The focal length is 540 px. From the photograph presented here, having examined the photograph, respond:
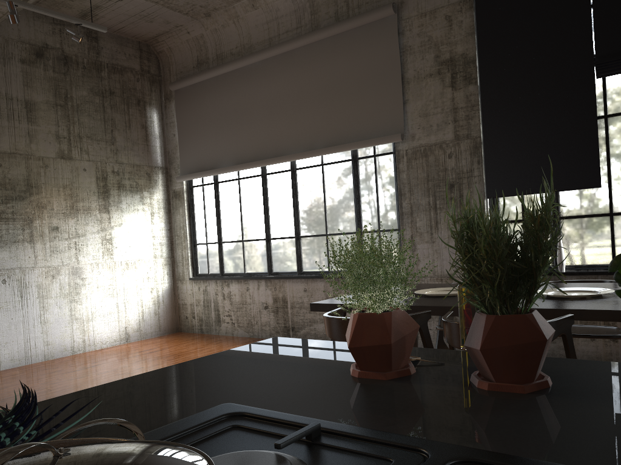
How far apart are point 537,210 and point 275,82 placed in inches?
305

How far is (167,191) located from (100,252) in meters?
1.77

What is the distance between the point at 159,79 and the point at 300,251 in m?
4.38

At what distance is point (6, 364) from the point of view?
7527 mm

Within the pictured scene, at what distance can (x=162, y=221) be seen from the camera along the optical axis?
32.0 ft

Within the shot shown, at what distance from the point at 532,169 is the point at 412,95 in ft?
5.92

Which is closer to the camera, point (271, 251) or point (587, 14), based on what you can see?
point (587, 14)

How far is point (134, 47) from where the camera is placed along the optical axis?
9.42 m

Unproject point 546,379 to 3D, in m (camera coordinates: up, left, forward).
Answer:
(-0.21, -0.38, 0.86)

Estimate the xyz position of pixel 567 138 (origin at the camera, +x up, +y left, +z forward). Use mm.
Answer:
(1211, -2793, 5831)

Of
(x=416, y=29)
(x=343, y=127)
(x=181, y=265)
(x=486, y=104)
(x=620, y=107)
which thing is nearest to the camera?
(x=620, y=107)

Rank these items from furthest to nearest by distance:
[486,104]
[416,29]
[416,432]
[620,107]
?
[416,29] > [486,104] > [620,107] > [416,432]

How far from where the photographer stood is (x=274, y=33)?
8209mm

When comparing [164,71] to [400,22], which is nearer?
[400,22]

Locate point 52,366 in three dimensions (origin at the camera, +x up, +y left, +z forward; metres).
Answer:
(-1.64, 3.63, 7.56)

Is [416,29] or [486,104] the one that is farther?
[416,29]

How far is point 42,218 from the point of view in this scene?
26.3ft

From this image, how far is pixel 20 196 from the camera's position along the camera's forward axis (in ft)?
25.5

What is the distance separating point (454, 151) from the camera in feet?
21.6

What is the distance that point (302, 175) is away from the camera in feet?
26.8

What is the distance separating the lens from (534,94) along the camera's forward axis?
6016 mm

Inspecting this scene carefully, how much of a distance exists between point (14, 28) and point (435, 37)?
5.98m

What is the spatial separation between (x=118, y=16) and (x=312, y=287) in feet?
17.3
